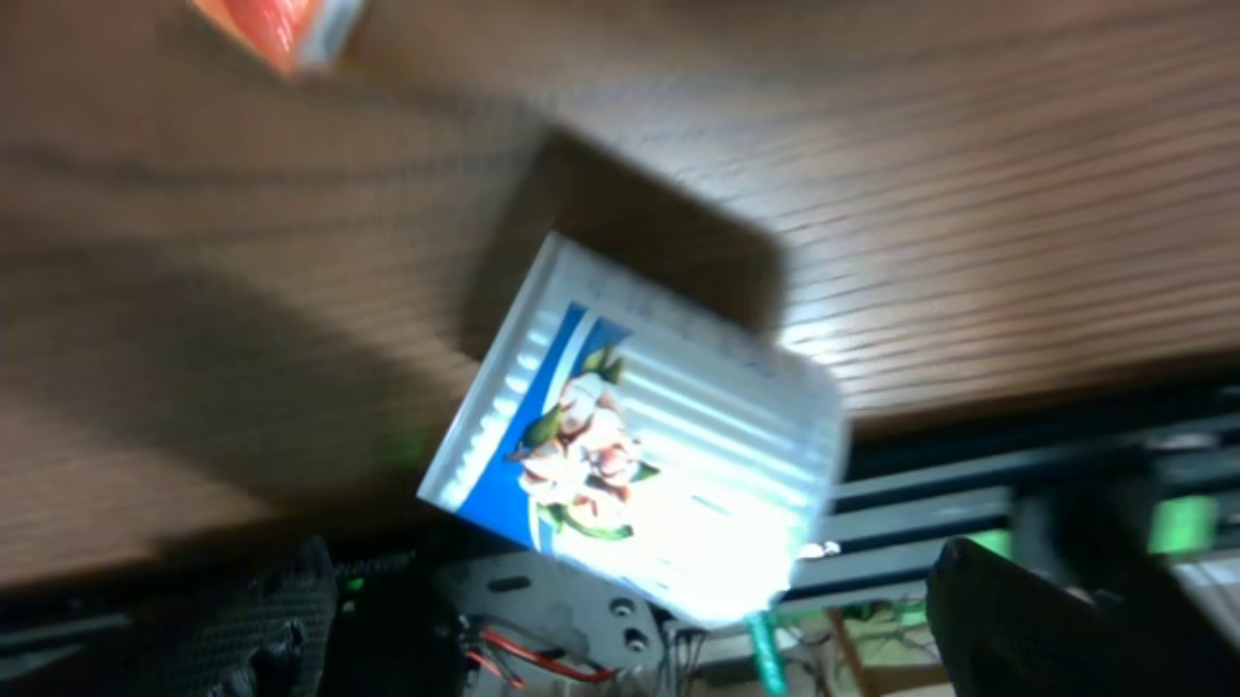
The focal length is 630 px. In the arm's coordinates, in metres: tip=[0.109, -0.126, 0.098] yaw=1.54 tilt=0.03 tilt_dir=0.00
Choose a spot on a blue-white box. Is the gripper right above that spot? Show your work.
Blue-white box: at (640, 465)
Going straight down, the gripper lands at: (621, 406)
Gap right in the picture: about 0.004 m
Gap up in the picture: about -0.013 m
Picture right, in the arm's axes = (cos(yaw), sin(yaw)) = (cos(1.54), sin(1.54)) = (0.031, 1.000)
Picture up, in the arm's axes = (-sin(yaw), cos(yaw)) = (-1.000, 0.031)
Move = gap right * picture right + gap up * picture up = 0.004 * (0.031, 1.000) + (-0.013) * (-1.000, 0.031) = (0.013, 0.004) m
Target = tip + move = (0.109, -0.126) + (0.013, 0.004) = (0.122, -0.122) m
Distance to move = sqrt(0.013^2 + 0.004^2) = 0.014 m
Lined up (within 0.02 m)? 0.014 < 0.02, so yes
